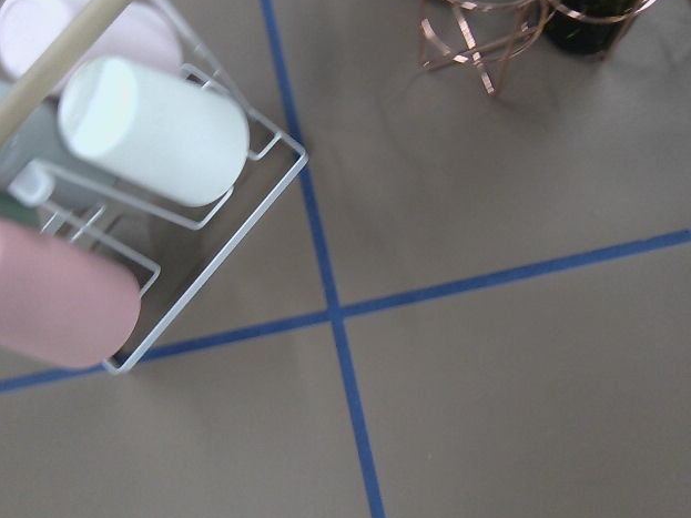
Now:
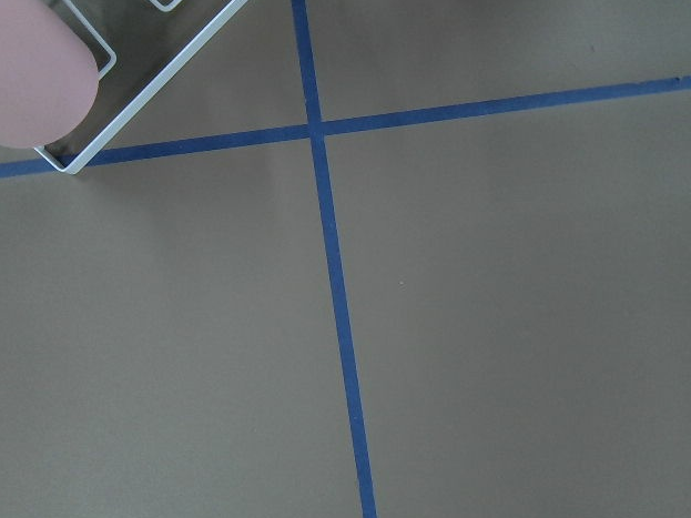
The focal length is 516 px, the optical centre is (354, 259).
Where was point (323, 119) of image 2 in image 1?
[341, 303]
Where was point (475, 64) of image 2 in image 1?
[478, 239]
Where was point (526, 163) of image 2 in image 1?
[541, 329]
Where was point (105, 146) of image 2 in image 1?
[153, 345]
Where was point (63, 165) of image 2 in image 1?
[119, 364]
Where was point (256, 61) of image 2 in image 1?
[279, 257]
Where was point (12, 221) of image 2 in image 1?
[77, 417]
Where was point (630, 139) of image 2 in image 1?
[646, 295]
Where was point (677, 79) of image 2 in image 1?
[686, 231]
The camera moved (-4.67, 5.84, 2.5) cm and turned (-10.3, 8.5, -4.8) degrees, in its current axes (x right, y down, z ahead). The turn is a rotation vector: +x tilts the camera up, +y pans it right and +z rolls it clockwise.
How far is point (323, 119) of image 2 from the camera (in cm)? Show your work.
In image 1: (341, 303)
Lens distortion: small
Without the rotation = (341, 303) rotated by (10.3, -8.5, 4.8) degrees = (264, 205)
Shift in y = 205 - 119 = 86 px
Pixels from centre = 205 - 259 = -54 px
Depth = (focal length × move down - pixels from centre × move ahead) / shift = (516 × 5.84 - (-54) × 2.5) / 86 = (3013.44 - (-135)) / 86 = 3148.44 / 86 = 36.6 cm
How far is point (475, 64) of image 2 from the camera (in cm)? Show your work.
In image 1: (478, 239)
Lens distortion: small
Without the rotation = (478, 239) rotated by (10.3, -8.5, 4.8) degrees = (406, 153)
Shift in y = 153 - 64 = 89 px
Pixels from centre = 153 - 259 = -106 px
Depth = (focal length × move down - pixels from centre × move ahead) / shift = (516 × 5.84 - (-106) × 2.5) / 89 = (3013.44 - (-265)) / 89 = 3278.44 / 89 = 36.8 cm
